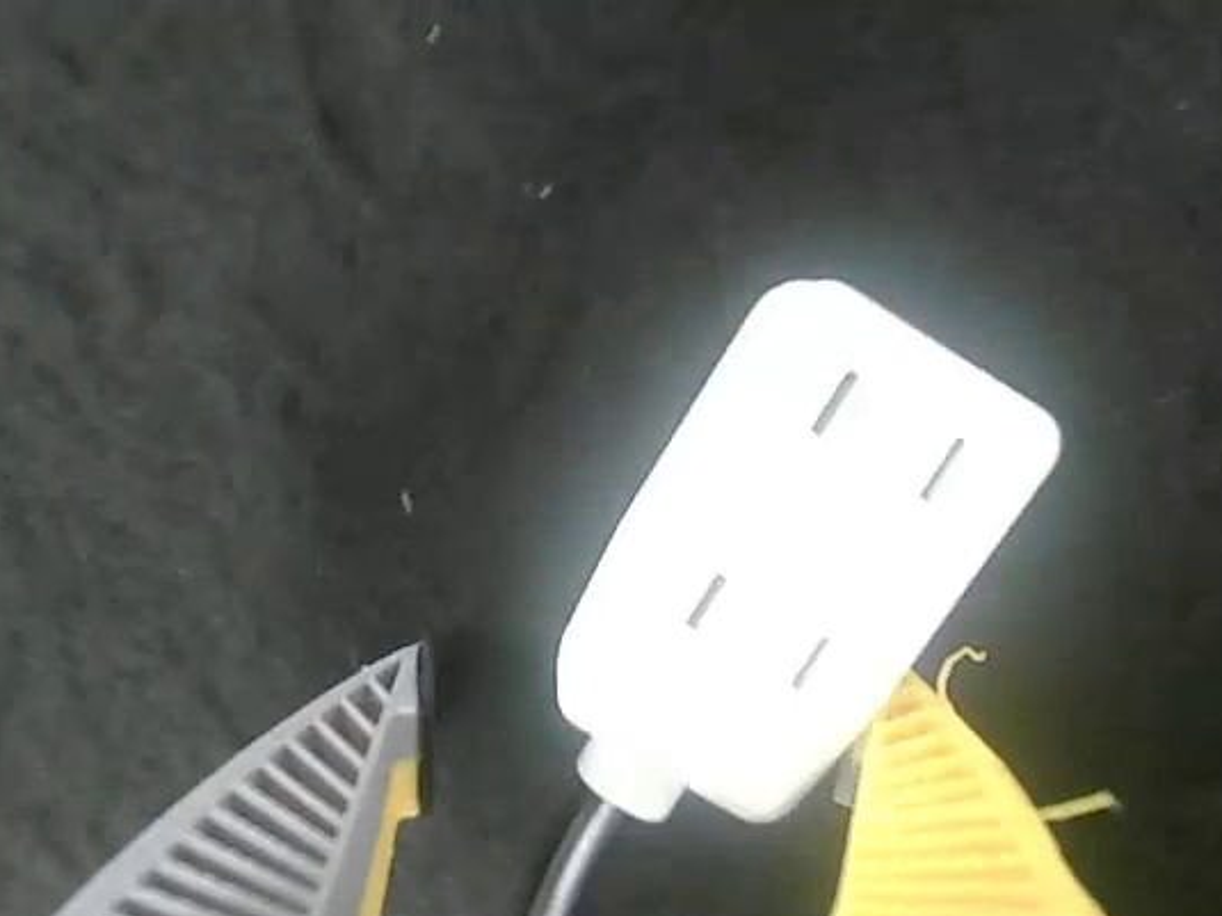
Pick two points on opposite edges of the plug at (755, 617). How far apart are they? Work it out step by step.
Real size ~ 5.5 cm
Opposite edges: (632, 812), (932, 340)
Apparent size = sqrt((932 - 632)**2 + (812 - 340)**2) = 559 px
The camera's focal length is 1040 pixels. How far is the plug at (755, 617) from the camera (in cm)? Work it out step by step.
Depth = focal length * real size / apparent size = 1040 * 5.5 / 559 = 10.2 cm
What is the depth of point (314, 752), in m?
0.103
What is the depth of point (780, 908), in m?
0.127
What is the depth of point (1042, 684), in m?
0.122
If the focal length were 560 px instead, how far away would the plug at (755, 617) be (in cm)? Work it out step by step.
Depth = focal length * real size / apparent size = 560 * 5.5 / 559 = 5.5 cm
